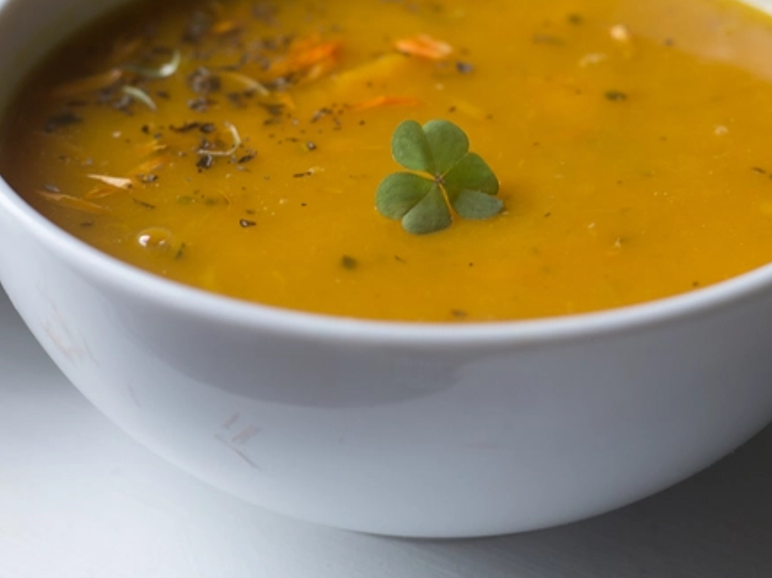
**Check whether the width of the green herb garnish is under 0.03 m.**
Yes.

